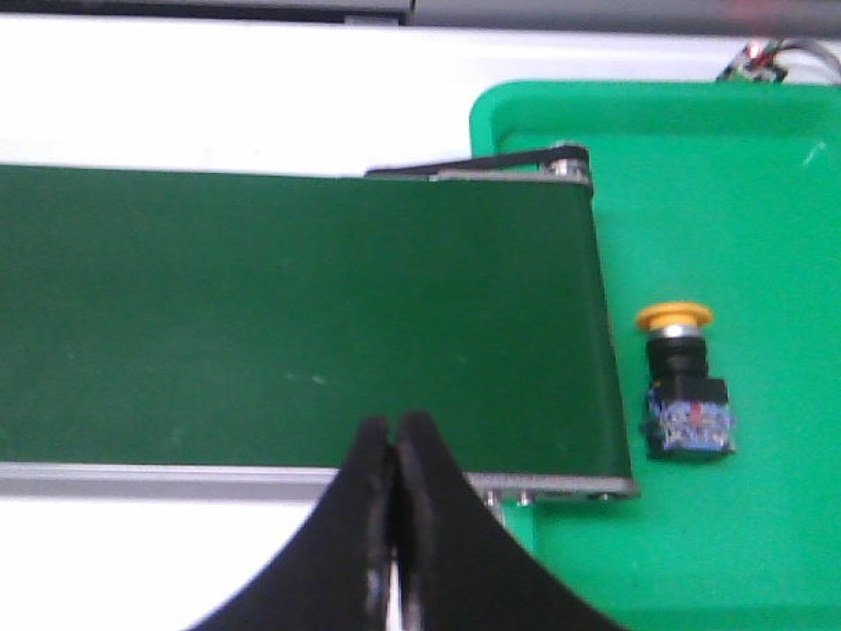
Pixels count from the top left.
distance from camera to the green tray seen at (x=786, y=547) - 32.5cm.
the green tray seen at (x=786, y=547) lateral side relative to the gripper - Right.
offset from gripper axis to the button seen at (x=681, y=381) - Right: 13.4cm; down: 9.0cm.
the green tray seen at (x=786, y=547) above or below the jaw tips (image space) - Below.
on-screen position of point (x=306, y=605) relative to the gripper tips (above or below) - Below.
